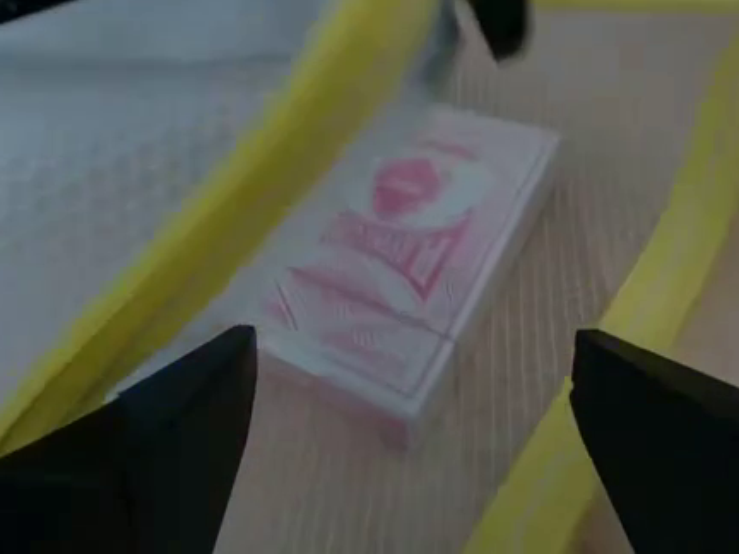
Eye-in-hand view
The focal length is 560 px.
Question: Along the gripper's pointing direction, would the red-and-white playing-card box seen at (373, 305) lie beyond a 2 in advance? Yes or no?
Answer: No.

